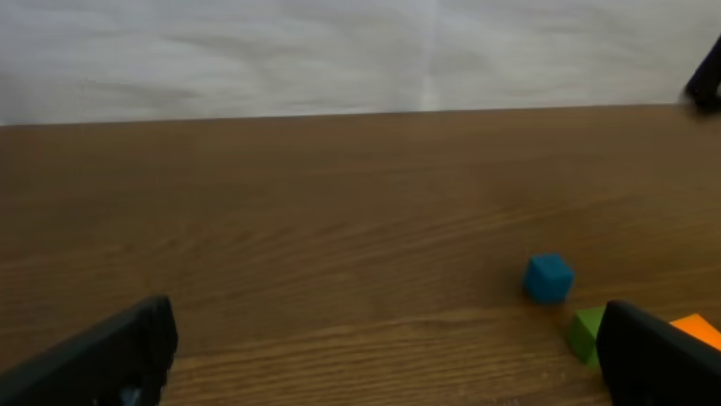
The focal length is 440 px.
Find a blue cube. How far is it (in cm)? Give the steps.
Position in the image: (549, 277)
Edge pixels: (543, 303), (555, 254)
Apparent size = sqrt((555 - 543)^2 + (303 - 254)^2) = 50 px
True size ≈ 4.0 cm
Depth = focal length * true size / apparent size = 440 * 4.0 / 50 = 35.2 cm
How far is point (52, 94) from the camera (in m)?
0.534
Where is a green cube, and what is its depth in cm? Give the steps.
Position in the image: (588, 317)
Edge pixels: (581, 362), (588, 308)
Apparent size = sqrt((588 - 581)^2 + (362 - 308)^2) = 54 px
True size ≈ 3.7 cm
Depth = focal length * true size / apparent size = 440 * 3.7 / 54 = 30.1 cm
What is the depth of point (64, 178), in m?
0.448
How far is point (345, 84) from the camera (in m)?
0.632
